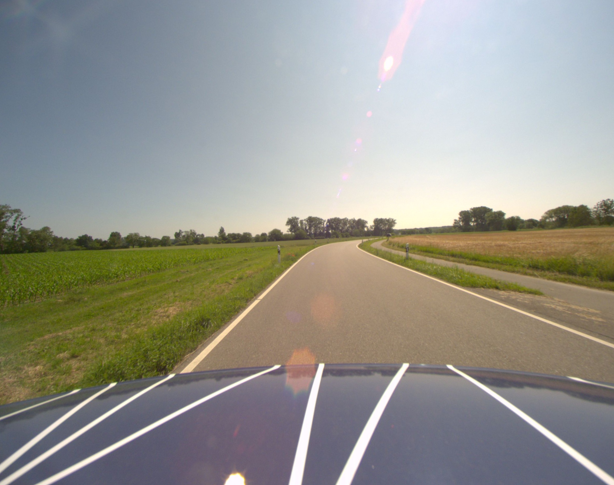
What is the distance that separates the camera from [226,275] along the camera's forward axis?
15.8m

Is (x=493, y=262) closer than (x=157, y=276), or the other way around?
(x=493, y=262)

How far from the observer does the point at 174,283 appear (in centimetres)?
1399

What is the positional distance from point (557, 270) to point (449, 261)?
20.7 feet

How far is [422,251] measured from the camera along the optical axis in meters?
22.5

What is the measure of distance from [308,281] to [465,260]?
1103 cm

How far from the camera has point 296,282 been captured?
30.7ft

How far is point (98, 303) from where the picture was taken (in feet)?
34.4

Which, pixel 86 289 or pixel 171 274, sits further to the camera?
pixel 171 274

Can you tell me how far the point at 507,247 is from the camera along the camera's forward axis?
57.9 ft

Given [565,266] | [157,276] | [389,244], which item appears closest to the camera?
[565,266]

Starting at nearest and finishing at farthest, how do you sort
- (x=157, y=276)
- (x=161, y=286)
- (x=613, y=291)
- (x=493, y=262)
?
(x=613, y=291), (x=493, y=262), (x=161, y=286), (x=157, y=276)

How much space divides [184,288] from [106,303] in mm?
2894

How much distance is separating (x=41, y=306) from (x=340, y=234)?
180ft

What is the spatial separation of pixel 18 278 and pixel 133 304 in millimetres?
17879

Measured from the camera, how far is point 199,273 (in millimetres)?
18029

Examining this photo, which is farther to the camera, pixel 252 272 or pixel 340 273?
pixel 252 272

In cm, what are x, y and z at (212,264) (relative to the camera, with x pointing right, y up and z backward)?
(-829, -191, -2291)

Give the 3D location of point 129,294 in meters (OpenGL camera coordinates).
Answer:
(-7.91, -2.32, -11.77)

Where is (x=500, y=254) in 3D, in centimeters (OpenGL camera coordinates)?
(1189, -75, -1449)

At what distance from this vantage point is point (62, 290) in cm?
1387

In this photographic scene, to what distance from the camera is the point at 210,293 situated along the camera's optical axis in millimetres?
11281

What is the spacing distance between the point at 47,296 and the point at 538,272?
20.3 m
